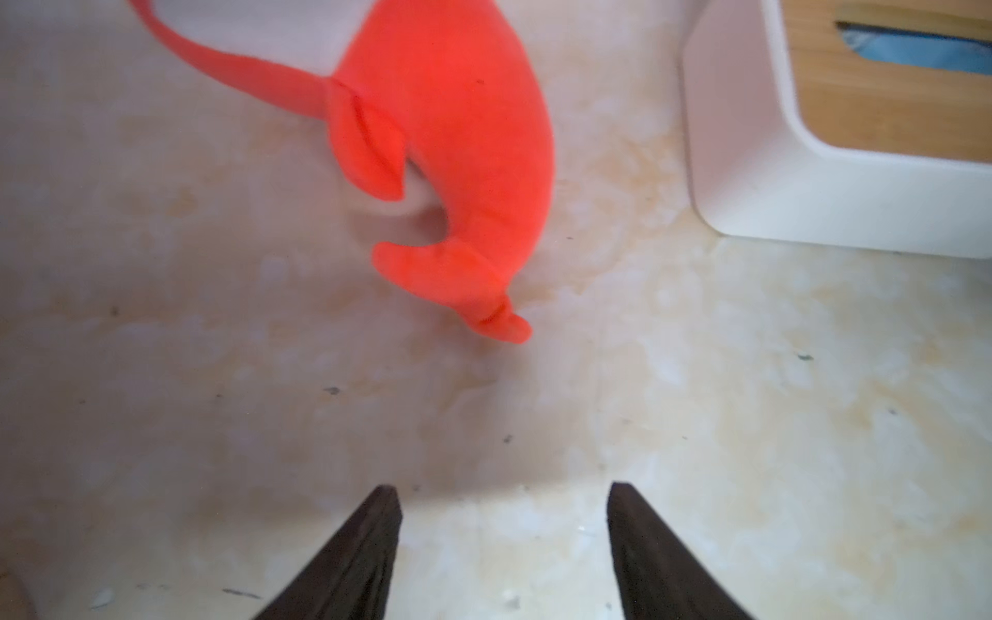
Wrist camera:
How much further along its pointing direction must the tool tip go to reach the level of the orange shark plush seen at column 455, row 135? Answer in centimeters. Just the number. 7.8
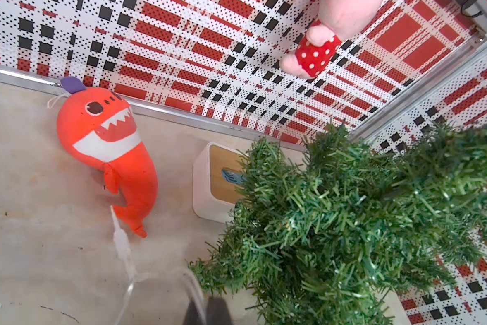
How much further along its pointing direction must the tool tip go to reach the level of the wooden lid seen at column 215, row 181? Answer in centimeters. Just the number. 35.5
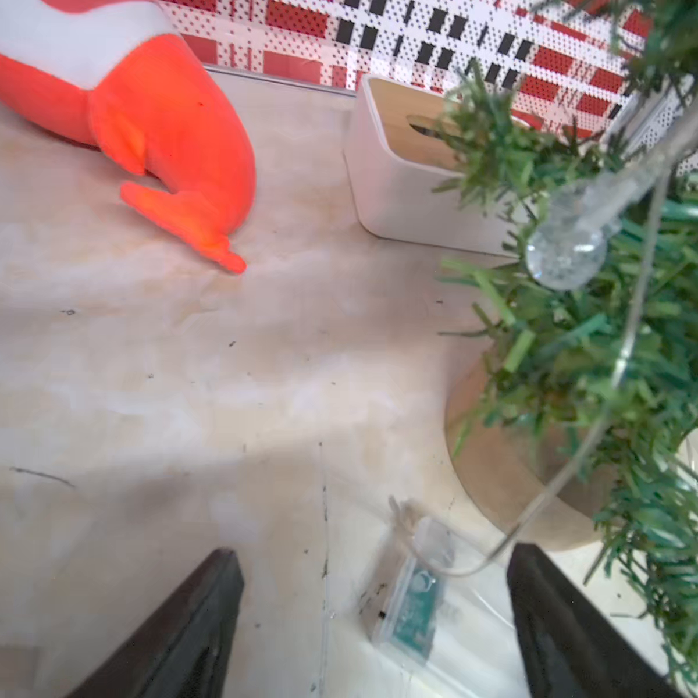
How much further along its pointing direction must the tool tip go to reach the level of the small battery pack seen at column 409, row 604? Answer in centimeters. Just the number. 3.8
